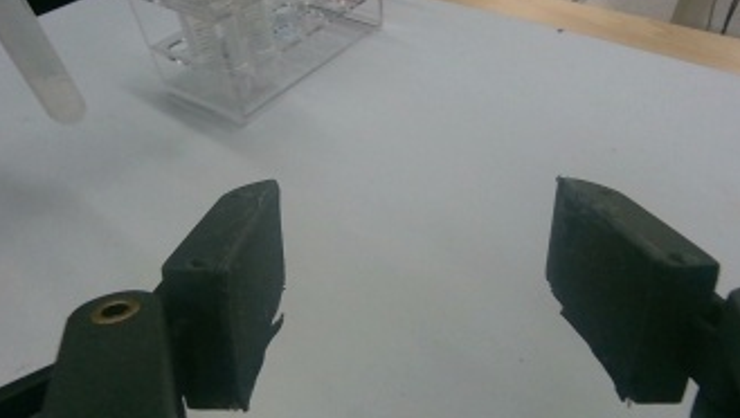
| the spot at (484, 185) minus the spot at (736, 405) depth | 7.8 in |
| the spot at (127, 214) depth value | 10.4 in |
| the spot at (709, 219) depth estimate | 9.3 in |
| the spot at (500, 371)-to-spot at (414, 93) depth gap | 5.5 in |
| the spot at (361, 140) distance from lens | 11.6 in |
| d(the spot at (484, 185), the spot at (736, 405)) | 8.0 in |
